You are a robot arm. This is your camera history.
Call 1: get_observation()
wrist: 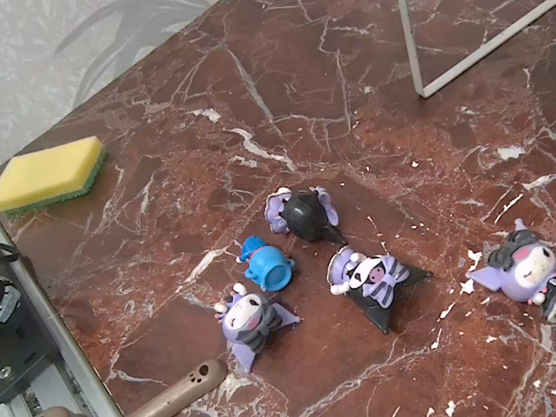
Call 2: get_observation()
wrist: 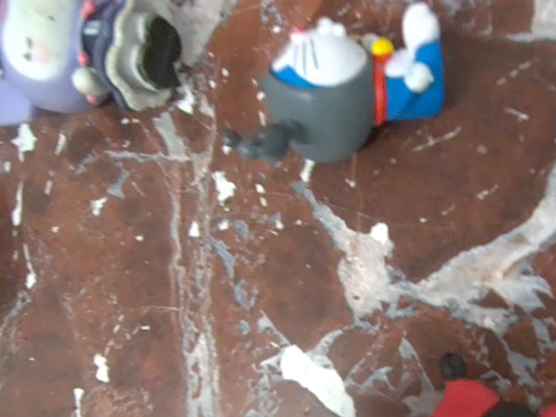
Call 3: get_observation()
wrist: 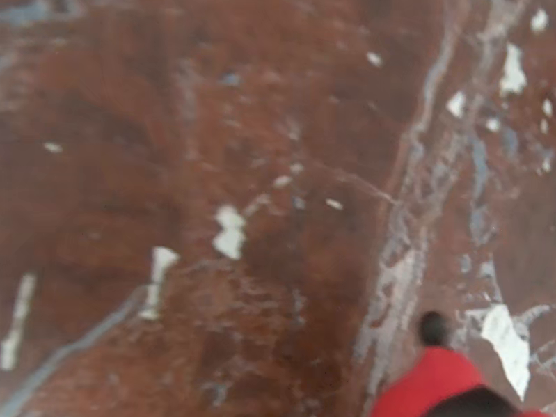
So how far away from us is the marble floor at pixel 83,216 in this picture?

about 8.5 cm

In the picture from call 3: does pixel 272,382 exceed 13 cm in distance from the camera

no

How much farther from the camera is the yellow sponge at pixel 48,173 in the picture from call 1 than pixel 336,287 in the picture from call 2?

45.3 cm

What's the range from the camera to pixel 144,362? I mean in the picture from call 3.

about 8.9 cm

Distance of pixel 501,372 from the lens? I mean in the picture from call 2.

about 10.5 cm

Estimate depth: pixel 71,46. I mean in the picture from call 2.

about 14.9 cm

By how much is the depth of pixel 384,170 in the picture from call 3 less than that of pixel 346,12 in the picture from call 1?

51.4 cm

